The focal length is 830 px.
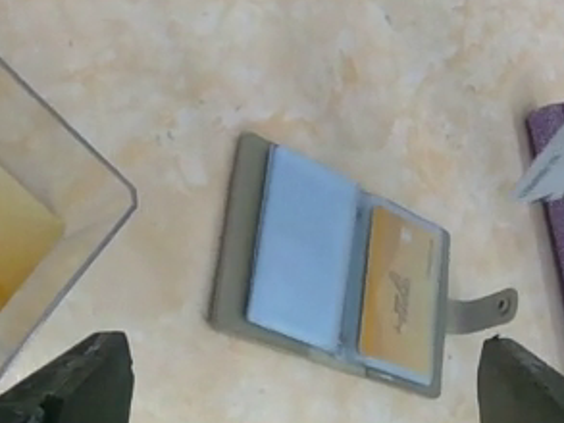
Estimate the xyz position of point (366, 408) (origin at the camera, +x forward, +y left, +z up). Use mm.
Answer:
(440, -45, -106)

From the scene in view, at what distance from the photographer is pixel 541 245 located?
0.58 m

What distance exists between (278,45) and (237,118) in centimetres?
5.8

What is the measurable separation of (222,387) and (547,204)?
305mm

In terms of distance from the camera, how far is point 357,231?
451 millimetres

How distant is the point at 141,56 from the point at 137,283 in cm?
11.1

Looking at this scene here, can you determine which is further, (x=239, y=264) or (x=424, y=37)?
(x=424, y=37)

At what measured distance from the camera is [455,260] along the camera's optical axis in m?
0.52

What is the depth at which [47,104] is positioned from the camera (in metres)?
0.36

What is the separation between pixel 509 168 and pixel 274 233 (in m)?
0.23

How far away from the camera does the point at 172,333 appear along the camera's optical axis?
1.234 ft

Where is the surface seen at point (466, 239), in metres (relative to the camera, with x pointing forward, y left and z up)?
(0.528, -0.118, -0.018)

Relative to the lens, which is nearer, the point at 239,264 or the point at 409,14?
the point at 239,264

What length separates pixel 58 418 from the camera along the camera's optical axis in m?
0.11

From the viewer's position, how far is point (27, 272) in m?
0.33

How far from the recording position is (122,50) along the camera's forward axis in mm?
397

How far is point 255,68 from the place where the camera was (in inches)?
17.62

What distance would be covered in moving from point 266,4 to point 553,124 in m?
0.23

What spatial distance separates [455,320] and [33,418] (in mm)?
423

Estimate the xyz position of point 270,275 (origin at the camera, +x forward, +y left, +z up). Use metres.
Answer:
(0.405, 0.005, -0.032)
